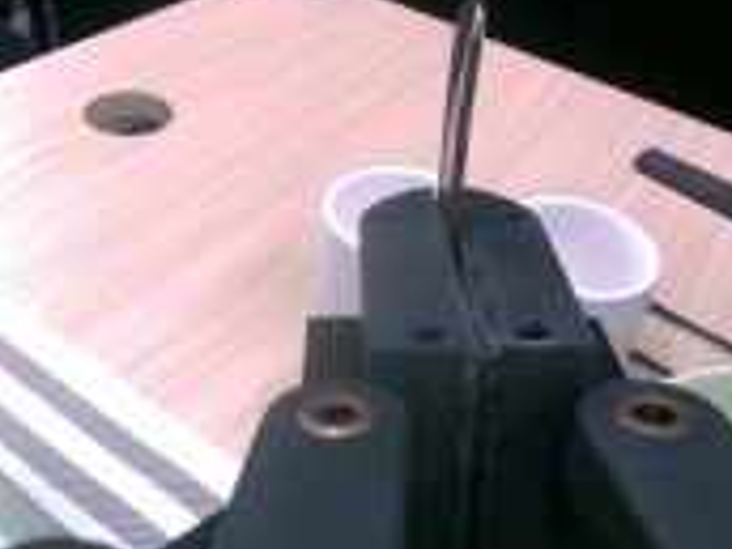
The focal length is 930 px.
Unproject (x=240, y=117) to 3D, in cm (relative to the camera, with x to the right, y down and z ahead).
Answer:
(-7.3, -9.2, 53.1)

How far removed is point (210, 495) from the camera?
1.085ft

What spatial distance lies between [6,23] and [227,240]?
804mm

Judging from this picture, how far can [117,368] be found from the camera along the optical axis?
0.371m

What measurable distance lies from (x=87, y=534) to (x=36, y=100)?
0.292m

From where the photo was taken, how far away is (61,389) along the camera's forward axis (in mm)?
359

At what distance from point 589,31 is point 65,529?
1017mm

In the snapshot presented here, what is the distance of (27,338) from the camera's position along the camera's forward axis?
1.236ft

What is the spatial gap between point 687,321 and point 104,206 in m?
0.285

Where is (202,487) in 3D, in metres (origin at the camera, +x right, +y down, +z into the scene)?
(-0.058, 0.075, 0.333)

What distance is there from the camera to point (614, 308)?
339 millimetres

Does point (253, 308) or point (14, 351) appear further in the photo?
point (253, 308)

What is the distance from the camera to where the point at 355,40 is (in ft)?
2.044

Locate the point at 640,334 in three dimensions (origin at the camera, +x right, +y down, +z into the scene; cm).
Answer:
(12.6, 2.7, 42.7)

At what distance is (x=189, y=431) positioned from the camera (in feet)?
1.152

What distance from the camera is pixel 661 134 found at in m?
0.573

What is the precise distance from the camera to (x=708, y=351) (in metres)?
0.424

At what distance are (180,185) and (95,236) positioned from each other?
0.058 meters

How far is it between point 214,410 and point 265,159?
17.9 cm
